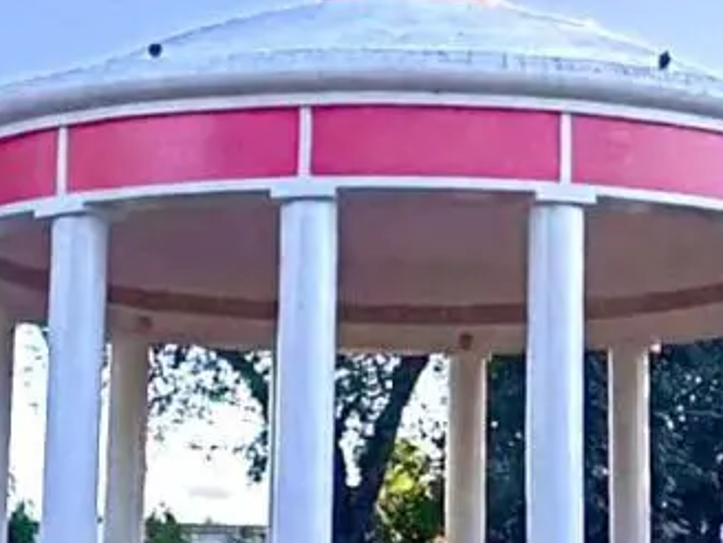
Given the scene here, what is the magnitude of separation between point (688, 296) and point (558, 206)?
6399 mm

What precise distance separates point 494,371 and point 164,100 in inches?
843

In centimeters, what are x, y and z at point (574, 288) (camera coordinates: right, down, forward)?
(161, 12, 1603)

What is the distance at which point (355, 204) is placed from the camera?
17829 mm

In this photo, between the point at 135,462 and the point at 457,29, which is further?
the point at 135,462

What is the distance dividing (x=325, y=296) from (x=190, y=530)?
53953 millimetres

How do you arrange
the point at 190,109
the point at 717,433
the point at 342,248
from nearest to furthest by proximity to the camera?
the point at 190,109 < the point at 342,248 < the point at 717,433

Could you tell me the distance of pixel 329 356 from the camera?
51.4 feet

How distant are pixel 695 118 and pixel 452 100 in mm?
1994

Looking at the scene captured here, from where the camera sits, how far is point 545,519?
51.2 ft

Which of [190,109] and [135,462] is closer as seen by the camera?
[190,109]

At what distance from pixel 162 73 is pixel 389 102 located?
172cm

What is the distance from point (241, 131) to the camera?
15.9 meters

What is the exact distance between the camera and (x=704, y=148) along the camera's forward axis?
1647 centimetres

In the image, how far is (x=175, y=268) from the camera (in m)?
21.4

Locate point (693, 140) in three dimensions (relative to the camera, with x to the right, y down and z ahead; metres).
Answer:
(2.58, -1.02, 16.43)

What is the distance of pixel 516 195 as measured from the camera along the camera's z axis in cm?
1601

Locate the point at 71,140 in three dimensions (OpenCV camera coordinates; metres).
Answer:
(-2.22, -1.01, 16.50)

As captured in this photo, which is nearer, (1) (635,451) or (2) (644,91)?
(2) (644,91)

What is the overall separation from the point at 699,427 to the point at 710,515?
206 cm

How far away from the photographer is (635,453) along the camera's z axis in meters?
21.9

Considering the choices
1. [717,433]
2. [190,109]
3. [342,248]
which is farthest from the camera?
[717,433]

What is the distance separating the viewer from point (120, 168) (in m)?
16.2
